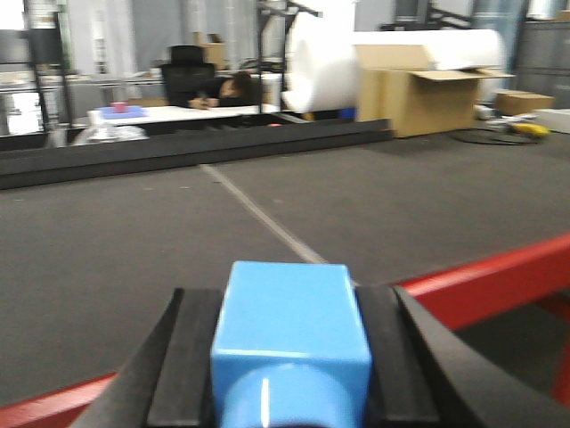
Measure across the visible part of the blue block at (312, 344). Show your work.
Physical size ≈ 3.0 cm
Edge pixels: (212, 344), (369, 344)
Size in the image = 369 − 212 = 157 px
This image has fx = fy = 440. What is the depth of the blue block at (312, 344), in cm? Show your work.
Depth = focal length × physical size / size in the image = 440 × 3.0 / 157 = 8.4 cm
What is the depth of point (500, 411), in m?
0.067
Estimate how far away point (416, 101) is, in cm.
165.6
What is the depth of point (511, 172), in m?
1.214
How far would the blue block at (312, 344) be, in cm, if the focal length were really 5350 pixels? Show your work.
Depth = focal length × physical size / size in the image = 5350 × 3.0 / 157 = 102.2 cm
